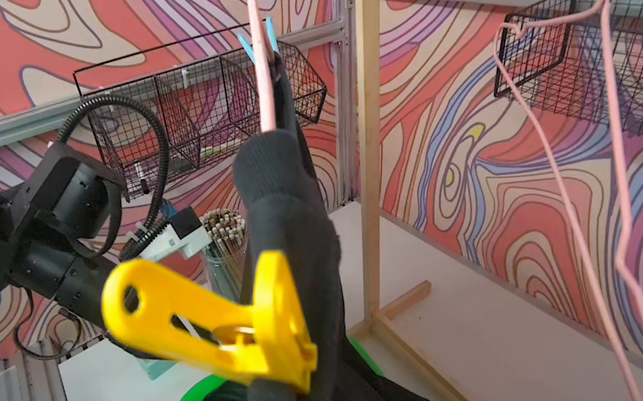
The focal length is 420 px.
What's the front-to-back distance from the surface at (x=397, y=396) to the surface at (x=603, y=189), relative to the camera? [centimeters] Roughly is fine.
about 16 cm
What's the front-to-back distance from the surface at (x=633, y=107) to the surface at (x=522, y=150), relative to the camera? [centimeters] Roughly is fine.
about 14 cm
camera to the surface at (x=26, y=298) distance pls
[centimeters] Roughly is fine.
about 68 cm
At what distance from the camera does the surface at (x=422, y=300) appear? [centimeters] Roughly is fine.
about 77 cm
